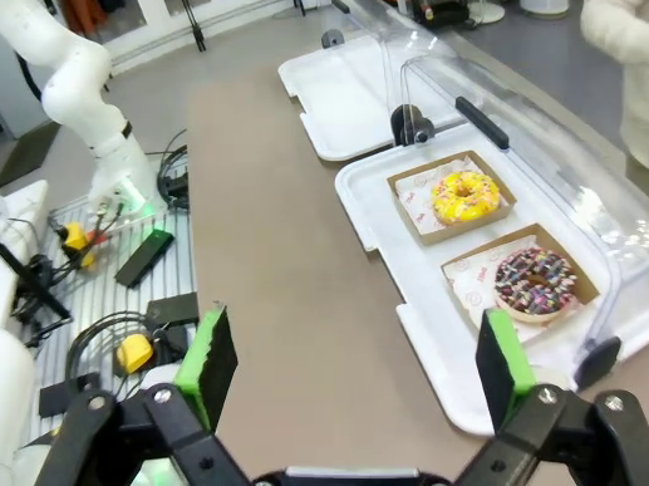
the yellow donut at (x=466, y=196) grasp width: 9.0 cm
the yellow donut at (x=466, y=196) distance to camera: 59.9 cm
